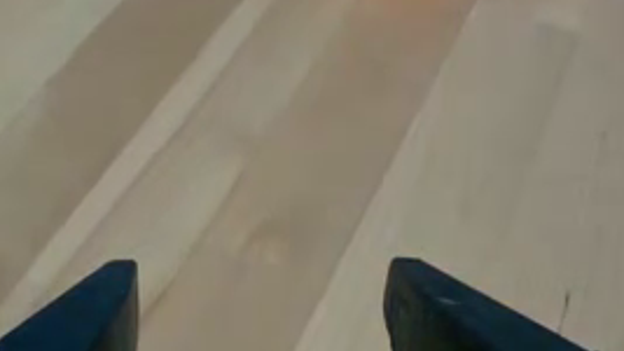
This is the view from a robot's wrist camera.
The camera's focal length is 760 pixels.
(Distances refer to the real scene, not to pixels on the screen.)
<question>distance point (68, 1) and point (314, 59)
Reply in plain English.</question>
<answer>The real-world distance between point (68, 1) and point (314, 59) is approximately 11.5 centimetres.</answer>
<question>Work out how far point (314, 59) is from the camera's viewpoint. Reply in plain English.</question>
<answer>Measured from the camera, point (314, 59) is 32.8 centimetres away.</answer>
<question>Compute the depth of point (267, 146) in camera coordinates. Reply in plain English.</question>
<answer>From the look of it, point (267, 146) is 29.8 centimetres from the camera.</answer>
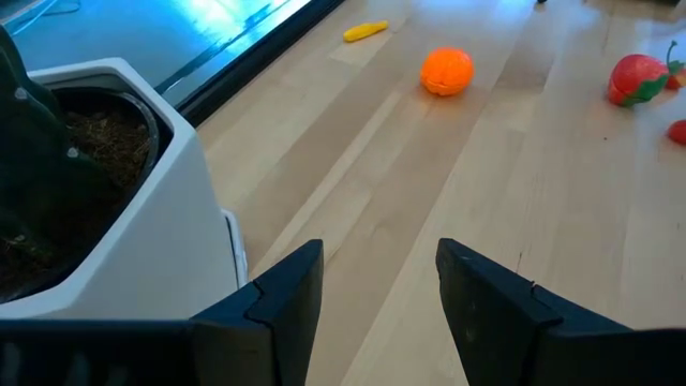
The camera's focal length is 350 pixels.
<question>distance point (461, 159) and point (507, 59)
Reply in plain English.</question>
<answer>The real-world distance between point (461, 159) and point (507, 59) is approximately 17.4 centimetres.</answer>
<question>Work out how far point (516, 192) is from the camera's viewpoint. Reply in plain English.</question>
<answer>Measured from the camera, point (516, 192) is 29.0 centimetres away.</answer>
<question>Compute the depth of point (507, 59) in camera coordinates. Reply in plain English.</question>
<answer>From the look of it, point (507, 59) is 40.0 centimetres from the camera.</answer>
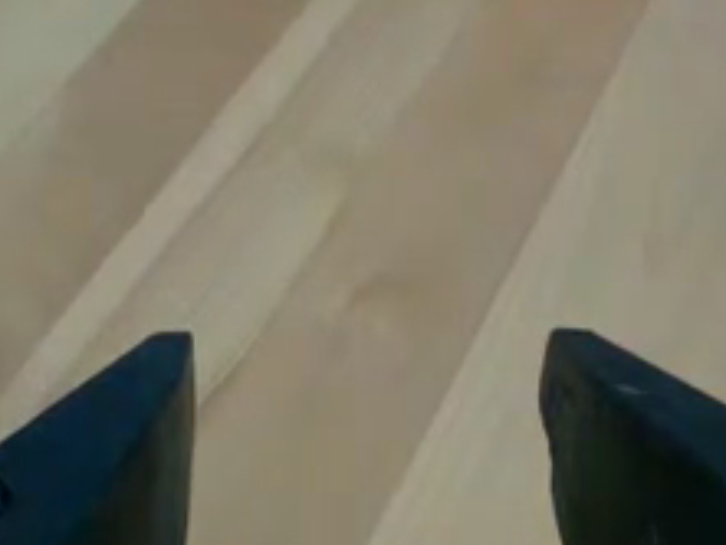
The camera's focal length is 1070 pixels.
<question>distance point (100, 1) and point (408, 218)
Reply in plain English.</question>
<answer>The real-world distance between point (100, 1) and point (408, 218) is approximately 12.4 centimetres.</answer>
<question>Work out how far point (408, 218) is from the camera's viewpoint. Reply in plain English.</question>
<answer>Measured from the camera, point (408, 218) is 29.0 centimetres away.</answer>
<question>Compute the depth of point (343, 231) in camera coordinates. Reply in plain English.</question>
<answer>From the look of it, point (343, 231) is 28.6 centimetres from the camera.</answer>
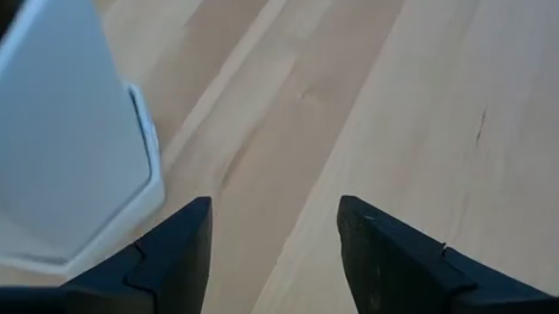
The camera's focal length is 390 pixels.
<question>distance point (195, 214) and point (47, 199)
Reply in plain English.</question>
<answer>The real-world distance between point (195, 214) and point (47, 199) is approximately 8.4 centimetres.</answer>
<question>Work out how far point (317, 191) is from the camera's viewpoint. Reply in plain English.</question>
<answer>Measured from the camera, point (317, 191) is 22.7 centimetres away.</answer>
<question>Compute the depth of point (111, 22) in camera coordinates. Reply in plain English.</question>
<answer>From the look of it, point (111, 22) is 29.1 centimetres from the camera.</answer>
